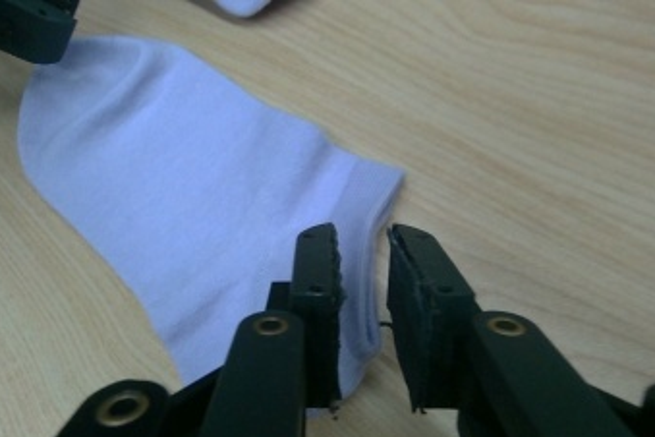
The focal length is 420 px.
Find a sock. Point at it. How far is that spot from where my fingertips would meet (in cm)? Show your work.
Where the fingertips would meet: at (359, 256), depth: about 11.2 cm
Sock: at (188, 176), depth: about 15.6 cm
Ahead = object depth - fingertip depth = 15.6 - 11.2 = 4.4 cm
Right of the fingertips: about -6.0 cm
Down from the fingertips: about -2.7 cm
Total distance = sqrt(ahead^2 + right^2 + down^2) = sqrt(4.4^2 + (-6.0)^2 + (-2.7)^2) = 7.9 cm
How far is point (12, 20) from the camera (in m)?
0.151
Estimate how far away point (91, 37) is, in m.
0.179
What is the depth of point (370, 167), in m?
0.144
